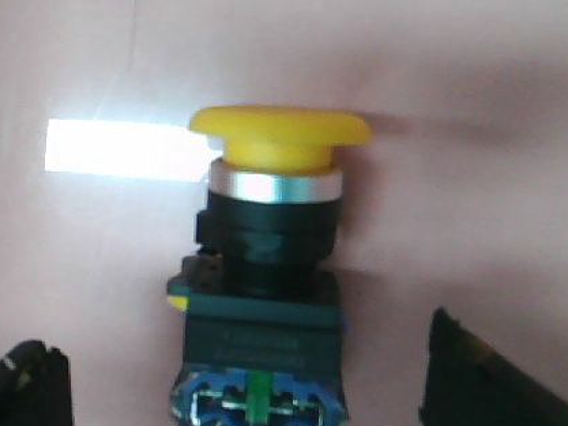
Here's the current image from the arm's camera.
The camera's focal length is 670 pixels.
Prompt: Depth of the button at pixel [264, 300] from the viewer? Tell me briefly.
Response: Roughly 13.5 centimeters.

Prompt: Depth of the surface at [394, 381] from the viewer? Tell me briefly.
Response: Roughly 17.2 centimeters.

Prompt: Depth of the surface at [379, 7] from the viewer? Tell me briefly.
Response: Roughly 16.3 centimeters.

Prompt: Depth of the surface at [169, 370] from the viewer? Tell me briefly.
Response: Roughly 17.1 centimeters.

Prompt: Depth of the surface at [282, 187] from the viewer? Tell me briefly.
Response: Roughly 13.3 centimeters.

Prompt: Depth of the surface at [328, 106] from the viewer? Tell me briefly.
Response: Roughly 16.5 centimeters.

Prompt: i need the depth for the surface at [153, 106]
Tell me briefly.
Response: Somewhere near 16.4 centimeters.

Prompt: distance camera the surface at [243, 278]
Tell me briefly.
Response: About 13.8 centimeters.

